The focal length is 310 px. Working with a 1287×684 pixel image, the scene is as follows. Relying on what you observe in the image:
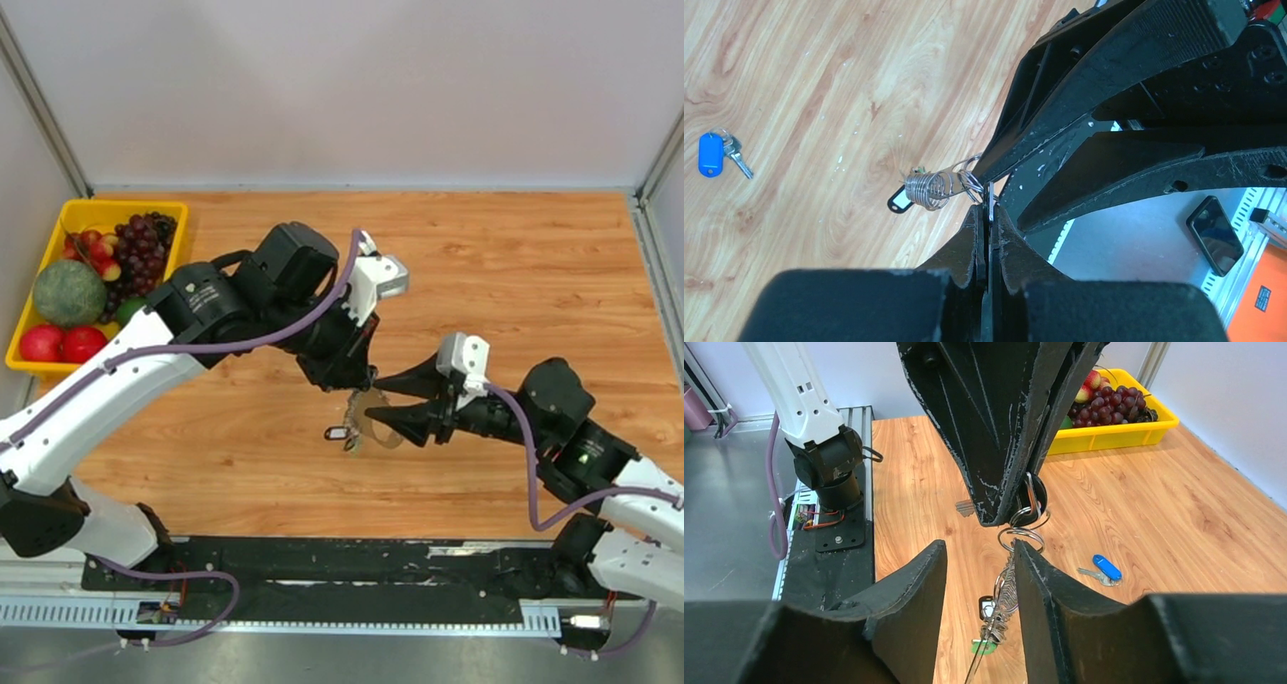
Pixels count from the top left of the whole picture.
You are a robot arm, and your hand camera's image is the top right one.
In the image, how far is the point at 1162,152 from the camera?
13.0 cm

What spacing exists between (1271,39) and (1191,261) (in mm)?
623

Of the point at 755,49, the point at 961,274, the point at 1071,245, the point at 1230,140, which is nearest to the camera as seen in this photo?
the point at 961,274

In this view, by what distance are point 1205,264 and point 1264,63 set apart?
645 millimetres

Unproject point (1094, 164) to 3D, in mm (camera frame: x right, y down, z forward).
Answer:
(53, -5, 158)

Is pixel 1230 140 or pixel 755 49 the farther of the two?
pixel 755 49

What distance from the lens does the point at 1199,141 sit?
4.75 inches

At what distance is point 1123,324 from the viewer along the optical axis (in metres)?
0.030

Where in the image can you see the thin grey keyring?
(989,205)

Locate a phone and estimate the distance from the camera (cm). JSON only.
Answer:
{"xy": [1214, 236], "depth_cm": 58.1}

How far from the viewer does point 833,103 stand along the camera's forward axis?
1.221ft

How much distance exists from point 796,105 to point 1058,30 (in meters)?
0.340

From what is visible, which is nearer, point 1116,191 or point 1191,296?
point 1191,296

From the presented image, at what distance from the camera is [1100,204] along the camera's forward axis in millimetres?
147

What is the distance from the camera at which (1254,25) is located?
0.285 ft

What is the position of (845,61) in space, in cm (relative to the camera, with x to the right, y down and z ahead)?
(-17.7, -13.6, 37.1)

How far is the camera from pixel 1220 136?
0.380ft

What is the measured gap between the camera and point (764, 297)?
0.106 feet

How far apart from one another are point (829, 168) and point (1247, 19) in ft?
1.316
